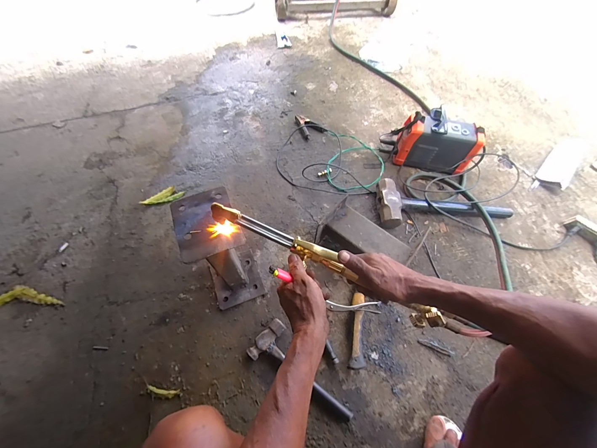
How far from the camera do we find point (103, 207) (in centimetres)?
84.1

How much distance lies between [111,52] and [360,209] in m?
1.41

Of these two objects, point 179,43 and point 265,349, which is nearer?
point 265,349

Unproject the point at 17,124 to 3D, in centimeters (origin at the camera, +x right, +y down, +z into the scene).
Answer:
(-106.9, -38.0, 99.9)

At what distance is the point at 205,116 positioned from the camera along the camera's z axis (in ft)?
3.53

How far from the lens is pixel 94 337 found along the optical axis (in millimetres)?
639

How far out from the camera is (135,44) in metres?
1.30

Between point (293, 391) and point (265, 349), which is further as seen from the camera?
point (265, 349)

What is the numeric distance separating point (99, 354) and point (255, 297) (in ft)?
1.24

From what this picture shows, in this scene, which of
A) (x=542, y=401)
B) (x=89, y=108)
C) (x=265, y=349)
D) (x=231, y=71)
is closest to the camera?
(x=542, y=401)

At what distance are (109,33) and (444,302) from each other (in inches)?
74.55

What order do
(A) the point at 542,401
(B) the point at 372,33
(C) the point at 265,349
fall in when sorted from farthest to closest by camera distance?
1. (B) the point at 372,33
2. (C) the point at 265,349
3. (A) the point at 542,401

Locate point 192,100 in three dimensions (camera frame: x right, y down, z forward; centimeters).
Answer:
(-45.2, -53.0, 112.3)

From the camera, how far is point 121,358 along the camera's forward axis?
0.62 meters

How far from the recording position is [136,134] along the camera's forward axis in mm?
1011

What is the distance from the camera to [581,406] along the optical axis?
0.27 metres

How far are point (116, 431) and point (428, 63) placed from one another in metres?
1.76

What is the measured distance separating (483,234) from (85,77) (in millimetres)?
1694

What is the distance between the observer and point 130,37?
1329 mm

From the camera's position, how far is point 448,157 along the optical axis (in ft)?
2.91

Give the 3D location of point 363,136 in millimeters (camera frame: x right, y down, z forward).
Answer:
(255, -344, 1036)

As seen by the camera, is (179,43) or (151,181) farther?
(179,43)

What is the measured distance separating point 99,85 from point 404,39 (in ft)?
4.87
